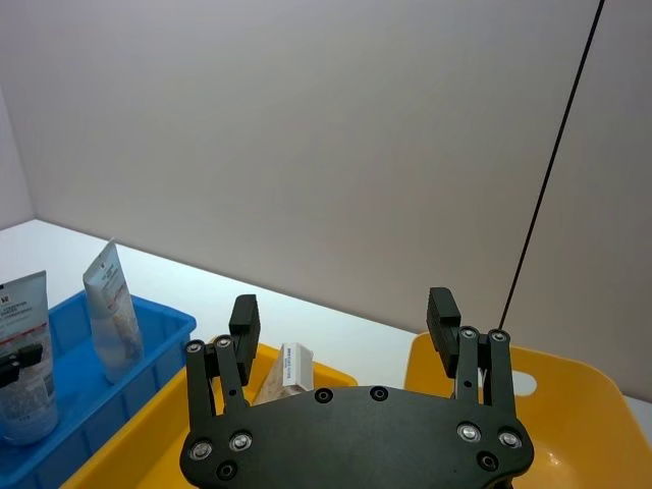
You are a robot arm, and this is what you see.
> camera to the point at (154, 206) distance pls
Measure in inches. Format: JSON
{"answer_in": 27.9}
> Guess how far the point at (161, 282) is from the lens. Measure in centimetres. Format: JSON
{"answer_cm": 67.9}
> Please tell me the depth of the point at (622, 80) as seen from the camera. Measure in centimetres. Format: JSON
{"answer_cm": 39.1}
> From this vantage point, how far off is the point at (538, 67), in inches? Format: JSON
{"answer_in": 16.3}
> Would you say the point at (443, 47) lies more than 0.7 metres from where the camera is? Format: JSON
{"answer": false}
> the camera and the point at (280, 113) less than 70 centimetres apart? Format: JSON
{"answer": true}
